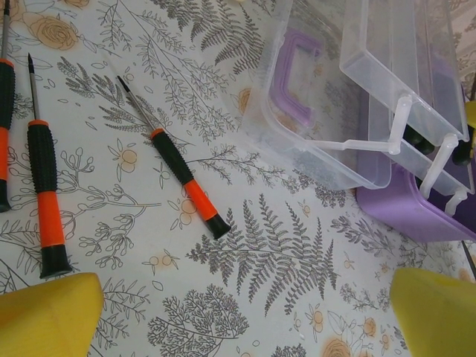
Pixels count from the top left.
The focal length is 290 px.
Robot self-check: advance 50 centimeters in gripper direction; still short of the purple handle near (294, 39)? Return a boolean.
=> False
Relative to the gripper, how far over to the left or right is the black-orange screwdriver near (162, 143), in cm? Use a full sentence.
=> Lining my fingers up with the black-orange screwdriver near (162, 143) takes a sideways move of 6.1 centimeters to the left.
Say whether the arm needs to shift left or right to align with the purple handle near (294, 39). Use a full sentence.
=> In the photo, the purple handle near (294, 39) is found to the right of the gripper.
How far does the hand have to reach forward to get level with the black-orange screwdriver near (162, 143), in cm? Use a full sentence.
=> Along the gripper's pointing direction, the black-orange screwdriver near (162, 143) lies ahead of the fingertips by 13.8 centimeters.
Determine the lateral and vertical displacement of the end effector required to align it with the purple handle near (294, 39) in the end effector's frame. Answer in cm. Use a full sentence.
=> The alignment correction needed for the purple handle near (294, 39) in gripper coordinates is 6.5 centimeters to the right and 7.2 centimeters up.
